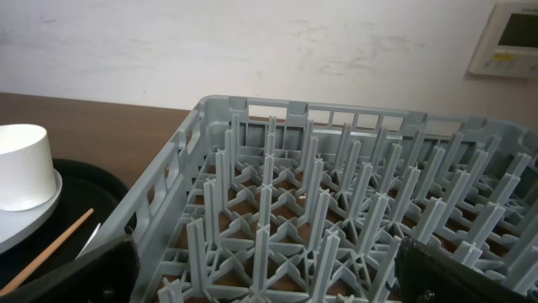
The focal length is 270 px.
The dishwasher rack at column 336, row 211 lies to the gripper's right.
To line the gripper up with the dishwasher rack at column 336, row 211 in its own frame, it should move 3.5 inches to the right and 5.6 inches down.
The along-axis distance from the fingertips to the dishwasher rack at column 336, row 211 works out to 8.4 inches.
